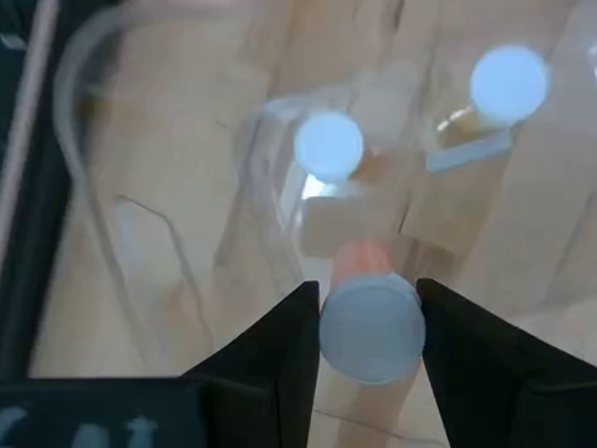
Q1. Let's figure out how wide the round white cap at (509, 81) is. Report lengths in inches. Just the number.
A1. 1.1

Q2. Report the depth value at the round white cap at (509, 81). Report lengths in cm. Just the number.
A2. 14.5

